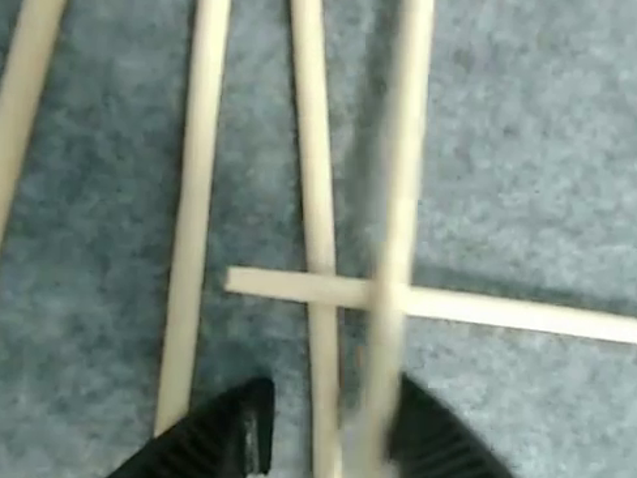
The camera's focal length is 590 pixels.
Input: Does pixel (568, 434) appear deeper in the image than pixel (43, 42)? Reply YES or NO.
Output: YES
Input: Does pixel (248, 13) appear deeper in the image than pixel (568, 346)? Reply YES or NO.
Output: NO
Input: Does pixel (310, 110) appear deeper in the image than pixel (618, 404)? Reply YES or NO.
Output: NO
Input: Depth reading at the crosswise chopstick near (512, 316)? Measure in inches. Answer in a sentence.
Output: It's about 4.9 inches away.
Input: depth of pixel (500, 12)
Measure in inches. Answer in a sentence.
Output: The camera is 4.7 inches from pixel (500, 12).
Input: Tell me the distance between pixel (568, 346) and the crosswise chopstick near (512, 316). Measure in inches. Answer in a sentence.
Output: They're about 0.7 inches apart.
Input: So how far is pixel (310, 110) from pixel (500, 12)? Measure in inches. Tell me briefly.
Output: Roughly 1.7 inches in a straight line.
